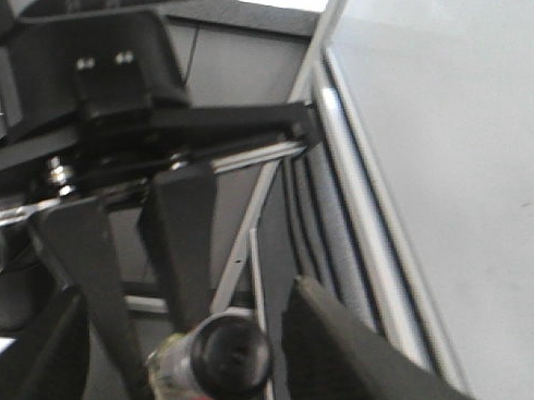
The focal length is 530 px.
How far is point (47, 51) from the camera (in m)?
0.170
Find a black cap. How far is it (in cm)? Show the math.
Position in the image: (232, 351)
Edge pixels: (191, 359), (270, 359)
Size in the image = 270 - 191 = 79 px
True size ≈ 1.4 cm
Depth = focal length * true size / size in the image = 530 * 1.4 / 79 = 9.4 cm
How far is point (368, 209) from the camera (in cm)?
56.8
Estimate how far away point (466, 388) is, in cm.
37.9
